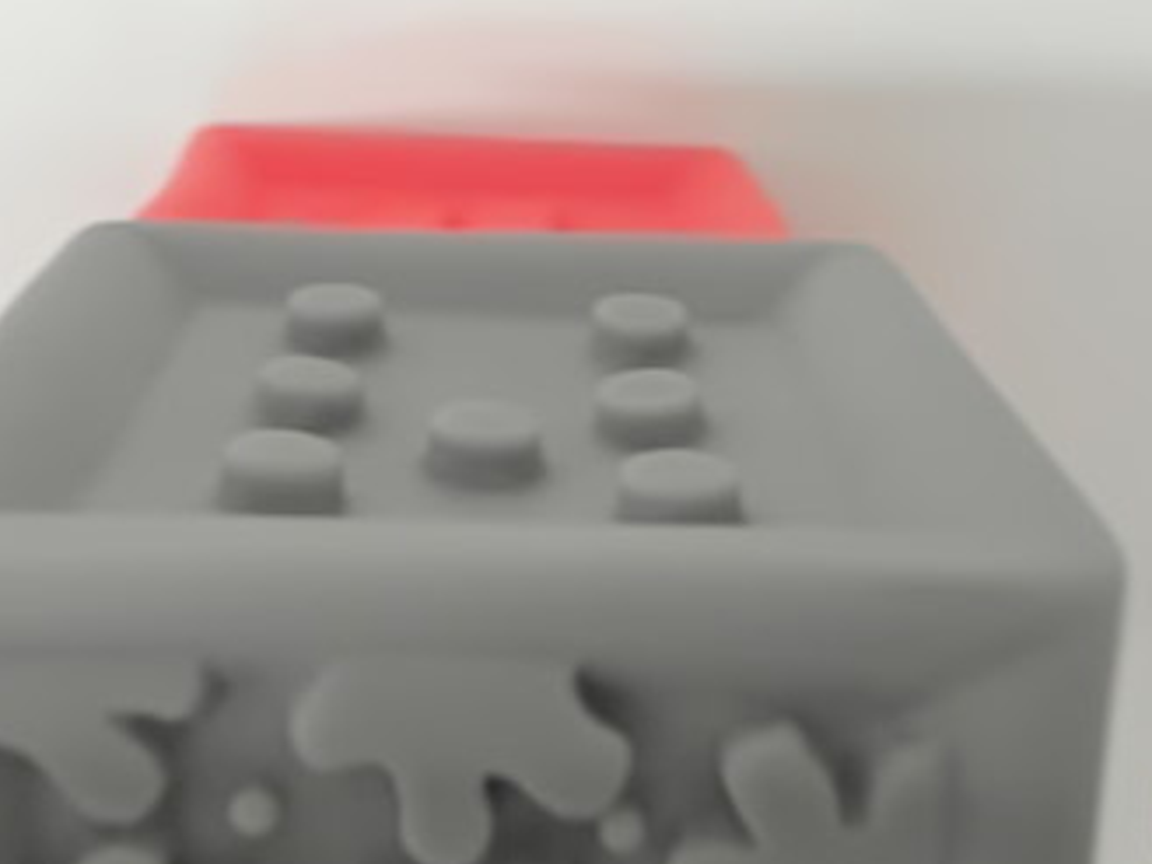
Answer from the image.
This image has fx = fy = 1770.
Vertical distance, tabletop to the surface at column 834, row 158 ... 0.0 inches
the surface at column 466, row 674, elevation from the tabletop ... 4.1 inches
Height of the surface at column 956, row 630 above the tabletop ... 4.1 inches
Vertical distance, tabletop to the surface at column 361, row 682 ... 4.1 inches
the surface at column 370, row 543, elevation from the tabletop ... 4.1 inches
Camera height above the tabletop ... 6.9 inches
